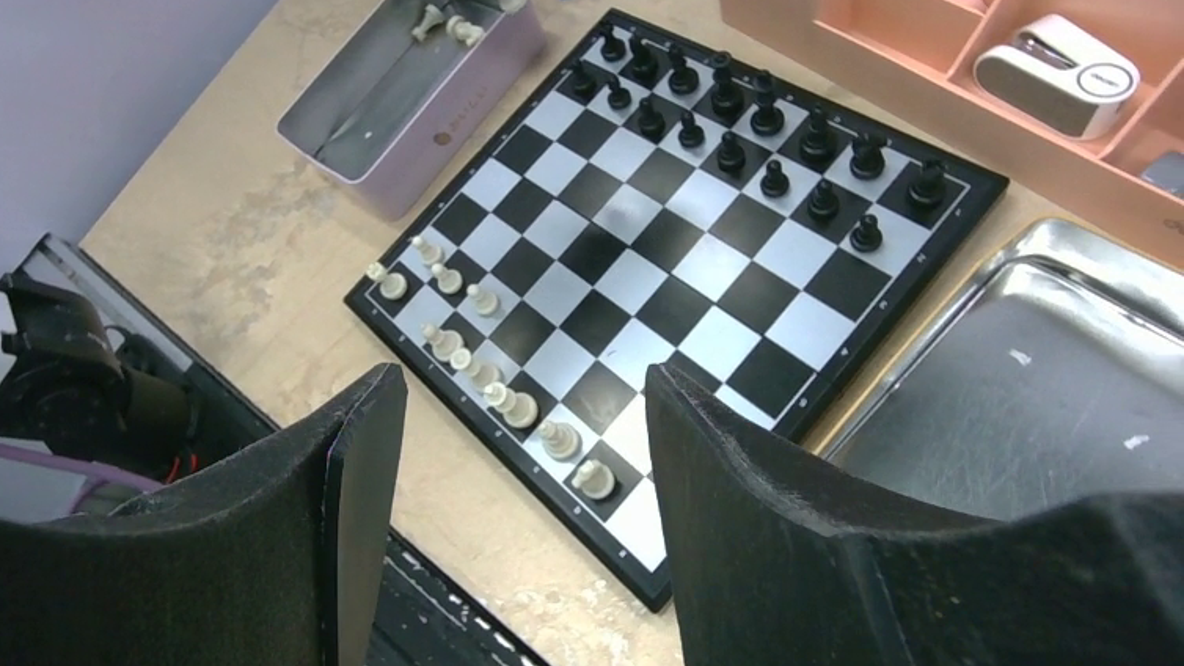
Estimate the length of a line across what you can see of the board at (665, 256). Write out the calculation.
Actual size ≈ 28.1 cm
Edge pixels: (498, 458), (804, 89)
Size in pixels = √((804 − 498)² + (458 − 89)²) = 479 px
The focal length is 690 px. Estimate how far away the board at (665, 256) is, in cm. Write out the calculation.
Depth = focal length × actual size / size in pixels = 690 × 28.1 / 479 = 40.5 cm
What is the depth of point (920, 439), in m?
0.321
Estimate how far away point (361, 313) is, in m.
0.453
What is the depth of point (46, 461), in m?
0.417
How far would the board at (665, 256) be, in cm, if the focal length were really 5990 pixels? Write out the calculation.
Depth = focal length × actual size / size in pixels = 5990 × 28.1 / 479 = 351.4 cm
